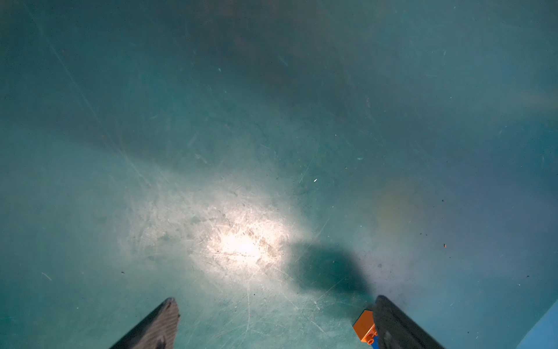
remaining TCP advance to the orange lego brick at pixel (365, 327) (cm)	9.1
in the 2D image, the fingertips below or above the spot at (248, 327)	above
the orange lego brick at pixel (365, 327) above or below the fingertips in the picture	below
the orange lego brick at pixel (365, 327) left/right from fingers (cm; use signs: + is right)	12.1
